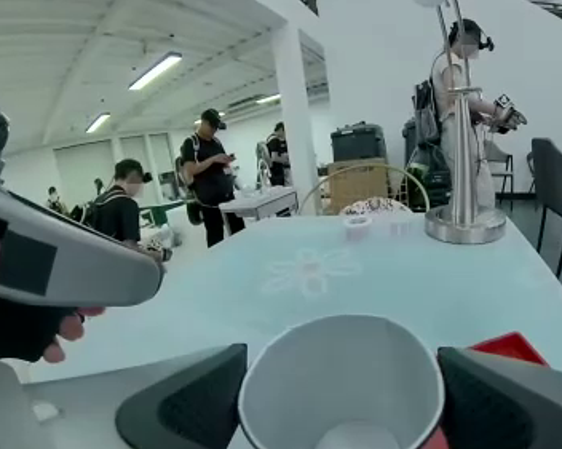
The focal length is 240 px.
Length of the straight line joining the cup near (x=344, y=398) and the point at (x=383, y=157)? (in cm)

Approximately 268.9 cm.

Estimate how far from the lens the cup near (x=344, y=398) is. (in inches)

Approximately 3.7 in.

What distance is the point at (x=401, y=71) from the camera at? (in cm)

Approximately 233.5 cm.

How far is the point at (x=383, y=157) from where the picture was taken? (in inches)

Approximately 95.2 in.

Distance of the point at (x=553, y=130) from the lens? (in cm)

Approximately 151.2 cm.

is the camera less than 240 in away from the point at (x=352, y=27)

Yes.

